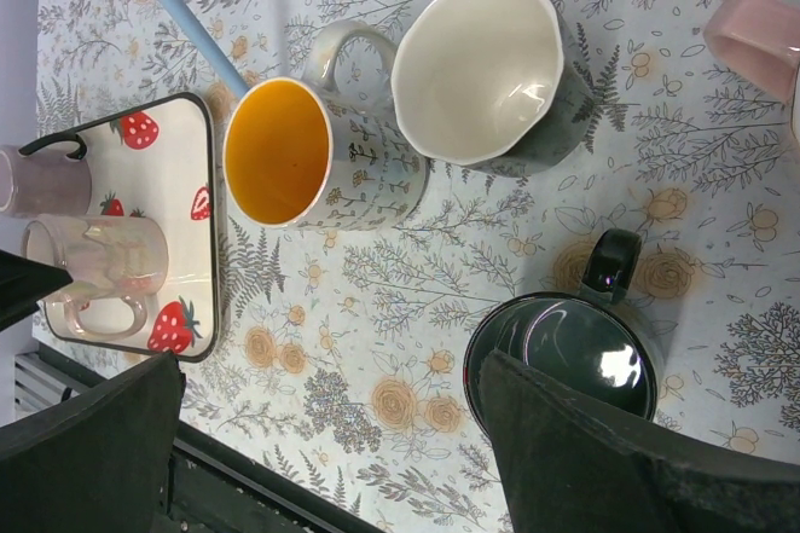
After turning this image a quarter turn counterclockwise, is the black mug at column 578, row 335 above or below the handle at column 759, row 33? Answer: below
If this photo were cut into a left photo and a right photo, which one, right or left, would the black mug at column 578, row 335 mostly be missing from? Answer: left
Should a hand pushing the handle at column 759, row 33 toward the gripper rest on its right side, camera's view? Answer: yes
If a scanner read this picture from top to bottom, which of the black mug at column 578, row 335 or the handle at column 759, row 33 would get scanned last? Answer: the black mug
